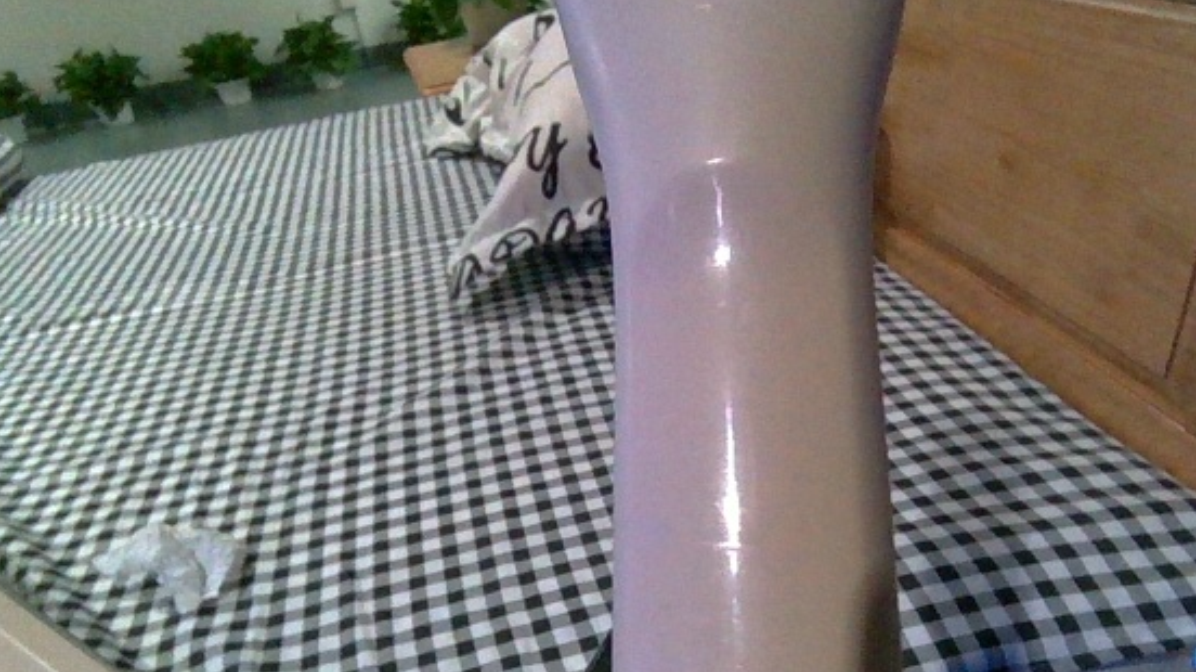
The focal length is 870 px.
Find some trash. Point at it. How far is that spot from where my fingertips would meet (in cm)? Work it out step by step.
Where the fingertips would meet: at (713, 641), depth ~ 10.0 cm
Trash: at (185, 558), depth ~ 53.8 cm
Ahead = object depth - fingertip depth = 53.8 - 10.0 = 43.8 cm
Right of the fingertips ~ -29.7 cm
Down from the fingertips ~ 4.7 cm
Straight-line distance = sqrt(ahead**2 + right**2 + down**2) = sqrt(43.8**2 + (-29.7)**2 + 4.7**2) = 53.1 cm
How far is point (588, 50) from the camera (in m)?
0.088
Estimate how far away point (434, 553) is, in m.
0.550
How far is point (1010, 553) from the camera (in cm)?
48.4
